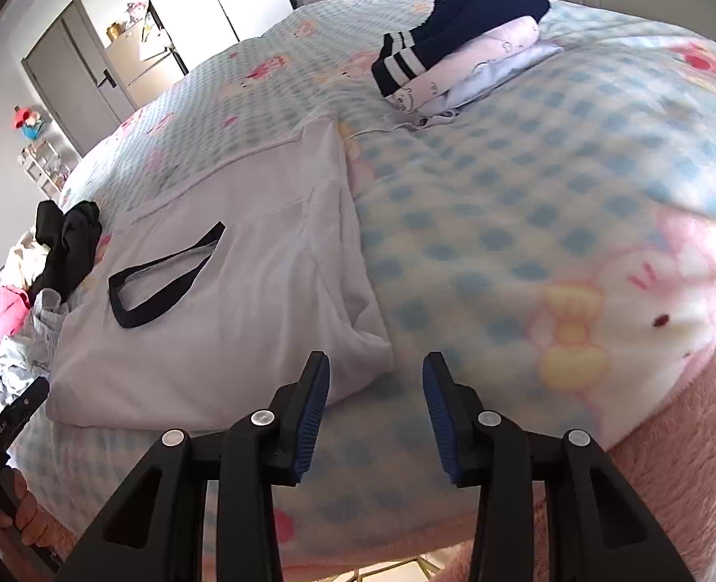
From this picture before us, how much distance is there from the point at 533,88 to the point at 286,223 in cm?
23.3

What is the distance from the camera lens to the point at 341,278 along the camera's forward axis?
0.160m

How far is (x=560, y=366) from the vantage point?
0.101 m

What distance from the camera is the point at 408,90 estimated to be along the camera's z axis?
0.246 m

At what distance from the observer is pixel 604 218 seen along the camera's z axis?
11.3cm

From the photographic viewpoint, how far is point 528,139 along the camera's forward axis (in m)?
0.174

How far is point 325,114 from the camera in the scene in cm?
31.7

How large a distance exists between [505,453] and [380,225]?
0.481 feet

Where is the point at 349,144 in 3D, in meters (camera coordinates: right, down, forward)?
(-0.009, -0.140, 0.274)

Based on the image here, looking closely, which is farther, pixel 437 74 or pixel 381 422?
pixel 437 74

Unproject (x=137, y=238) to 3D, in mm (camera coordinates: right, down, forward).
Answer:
(-301, -69, 336)

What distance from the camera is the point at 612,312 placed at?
9.6 cm

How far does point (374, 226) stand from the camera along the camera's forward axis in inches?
7.27

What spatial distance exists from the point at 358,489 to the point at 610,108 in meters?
0.271

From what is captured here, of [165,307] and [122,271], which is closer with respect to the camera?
[165,307]

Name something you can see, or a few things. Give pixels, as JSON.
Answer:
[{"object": "white shirt", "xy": [255, 276]}]

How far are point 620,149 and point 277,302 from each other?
0.215 meters

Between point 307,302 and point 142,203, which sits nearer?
point 307,302
